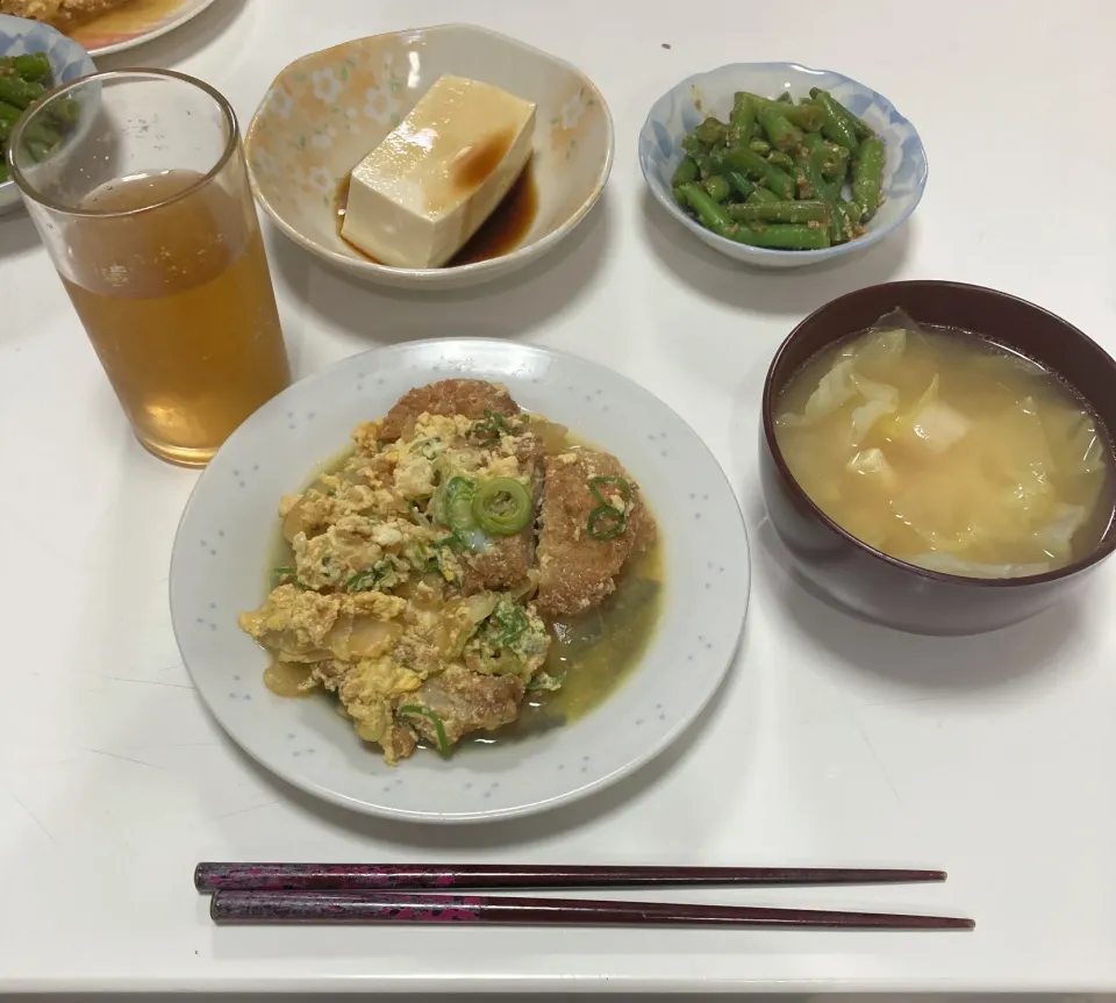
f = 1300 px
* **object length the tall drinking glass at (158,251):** 12.7 cm
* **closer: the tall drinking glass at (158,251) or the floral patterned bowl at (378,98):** the tall drinking glass
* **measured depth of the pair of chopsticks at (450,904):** 37.6 cm
